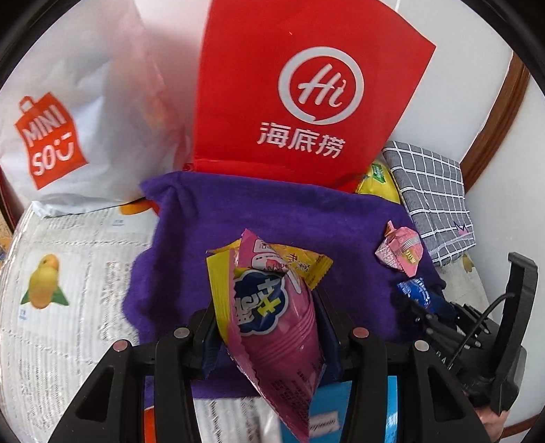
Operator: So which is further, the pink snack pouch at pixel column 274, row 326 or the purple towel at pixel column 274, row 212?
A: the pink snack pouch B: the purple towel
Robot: B
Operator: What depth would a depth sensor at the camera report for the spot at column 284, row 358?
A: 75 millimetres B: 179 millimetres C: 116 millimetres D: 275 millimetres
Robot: A
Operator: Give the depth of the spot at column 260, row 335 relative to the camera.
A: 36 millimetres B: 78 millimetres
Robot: B
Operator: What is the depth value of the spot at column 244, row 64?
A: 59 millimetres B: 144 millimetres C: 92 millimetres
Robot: B
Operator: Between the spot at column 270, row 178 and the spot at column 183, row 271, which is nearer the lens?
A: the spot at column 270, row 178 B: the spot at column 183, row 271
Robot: B
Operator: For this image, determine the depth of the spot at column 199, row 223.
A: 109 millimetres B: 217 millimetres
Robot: B
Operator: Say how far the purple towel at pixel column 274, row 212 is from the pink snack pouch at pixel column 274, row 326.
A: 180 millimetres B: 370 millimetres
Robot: A
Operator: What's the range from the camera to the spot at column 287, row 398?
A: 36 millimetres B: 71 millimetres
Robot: B
